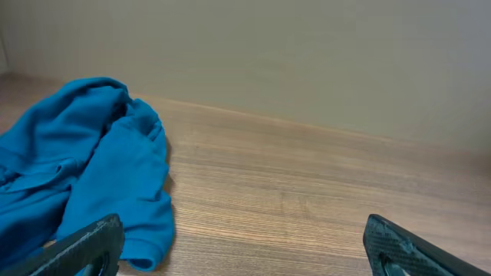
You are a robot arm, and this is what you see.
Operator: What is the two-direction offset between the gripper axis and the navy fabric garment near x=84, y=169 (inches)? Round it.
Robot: left by 8 in and down by 4 in
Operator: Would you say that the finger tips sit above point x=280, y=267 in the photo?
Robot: yes
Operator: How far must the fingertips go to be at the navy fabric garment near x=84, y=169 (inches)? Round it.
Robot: approx. 11 in
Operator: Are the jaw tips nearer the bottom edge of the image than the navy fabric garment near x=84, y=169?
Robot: yes
